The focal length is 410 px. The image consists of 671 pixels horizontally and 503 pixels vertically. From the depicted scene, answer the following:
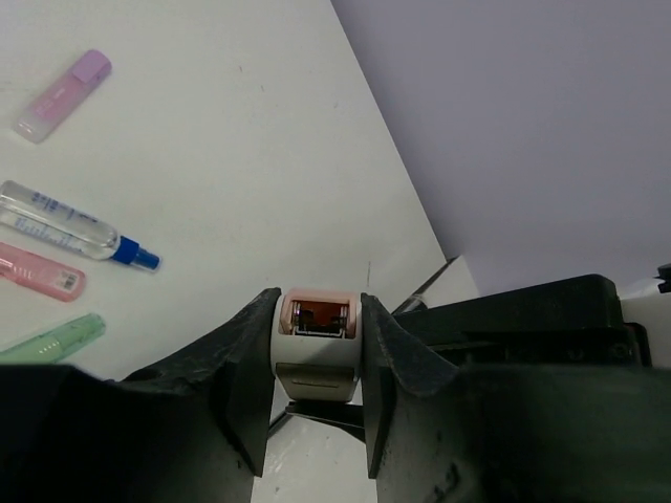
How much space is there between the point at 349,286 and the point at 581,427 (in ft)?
1.802

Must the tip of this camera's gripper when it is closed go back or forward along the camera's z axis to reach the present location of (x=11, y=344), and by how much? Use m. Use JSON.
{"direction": "forward", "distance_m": 0.153}

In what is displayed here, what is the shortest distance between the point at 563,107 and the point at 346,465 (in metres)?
0.598

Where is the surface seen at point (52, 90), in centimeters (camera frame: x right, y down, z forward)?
(-24.9, -14.5, 35.9)

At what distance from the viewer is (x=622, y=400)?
0.106ft

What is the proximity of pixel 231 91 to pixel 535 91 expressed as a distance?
462 mm

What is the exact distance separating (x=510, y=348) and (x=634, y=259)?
60.2 centimetres

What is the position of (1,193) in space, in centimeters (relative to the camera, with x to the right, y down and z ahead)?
(-24.9, -4.6, 30.4)

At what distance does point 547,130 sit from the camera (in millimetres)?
646

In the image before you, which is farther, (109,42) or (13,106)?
(109,42)

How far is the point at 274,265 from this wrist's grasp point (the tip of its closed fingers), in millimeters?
353

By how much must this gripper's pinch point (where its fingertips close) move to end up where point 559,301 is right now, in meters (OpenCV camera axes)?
(0.090, 0.001, 0.005)

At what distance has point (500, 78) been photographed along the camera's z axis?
2.163ft

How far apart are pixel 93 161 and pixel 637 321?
421 mm

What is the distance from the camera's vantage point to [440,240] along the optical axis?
826 mm

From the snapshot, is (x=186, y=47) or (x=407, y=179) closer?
(x=186, y=47)

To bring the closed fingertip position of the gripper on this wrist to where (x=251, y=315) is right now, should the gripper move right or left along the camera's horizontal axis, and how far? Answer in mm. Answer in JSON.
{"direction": "left", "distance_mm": 17}

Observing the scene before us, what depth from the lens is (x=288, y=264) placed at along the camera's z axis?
20.16 inches

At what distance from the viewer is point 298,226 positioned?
1.772ft

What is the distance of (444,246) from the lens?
827 mm

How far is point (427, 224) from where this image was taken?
30.46 inches

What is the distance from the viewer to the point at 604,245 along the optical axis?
654mm

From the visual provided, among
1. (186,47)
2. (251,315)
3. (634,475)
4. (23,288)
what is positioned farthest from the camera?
(186,47)

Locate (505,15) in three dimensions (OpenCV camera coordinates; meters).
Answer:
(0.261, -0.368, 0.624)

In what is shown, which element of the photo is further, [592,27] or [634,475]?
[592,27]

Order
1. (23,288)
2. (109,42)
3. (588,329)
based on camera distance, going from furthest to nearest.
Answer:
(109,42) > (23,288) > (588,329)

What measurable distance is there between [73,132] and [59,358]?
0.203 metres
